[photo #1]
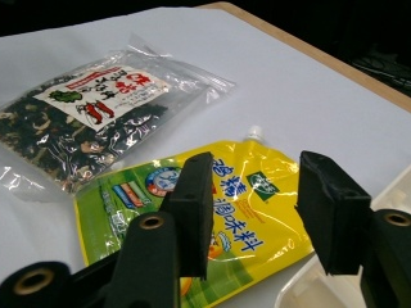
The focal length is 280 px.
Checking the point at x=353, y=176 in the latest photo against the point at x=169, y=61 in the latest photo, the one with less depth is the point at x=353, y=176 in the latest photo.
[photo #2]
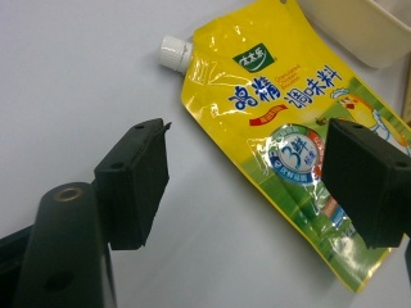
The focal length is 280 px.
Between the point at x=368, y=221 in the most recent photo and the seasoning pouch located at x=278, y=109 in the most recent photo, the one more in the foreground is the point at x=368, y=221 in the most recent photo.
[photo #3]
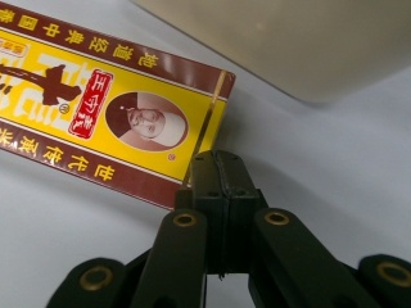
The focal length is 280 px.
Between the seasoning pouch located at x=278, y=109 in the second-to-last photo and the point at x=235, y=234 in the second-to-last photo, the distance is 8.9 centimetres.
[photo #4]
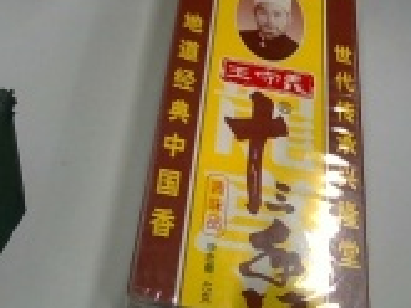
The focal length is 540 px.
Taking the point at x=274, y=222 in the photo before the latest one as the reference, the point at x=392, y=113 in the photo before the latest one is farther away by 7.1 centimetres.
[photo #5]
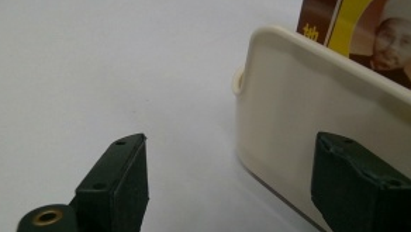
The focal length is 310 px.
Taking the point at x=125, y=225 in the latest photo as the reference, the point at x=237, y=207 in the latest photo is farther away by 8.0 centimetres.
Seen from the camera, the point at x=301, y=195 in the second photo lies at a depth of 16.3 centimetres.
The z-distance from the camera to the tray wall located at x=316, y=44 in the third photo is 8.4 centimetres.
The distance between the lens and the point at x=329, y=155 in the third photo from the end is 13.3 centimetres.
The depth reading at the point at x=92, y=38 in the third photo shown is 11.2 centimetres.
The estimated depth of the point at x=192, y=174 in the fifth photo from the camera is 16.6 centimetres.
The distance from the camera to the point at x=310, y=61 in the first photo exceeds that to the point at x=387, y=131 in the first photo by 11.7 centimetres.
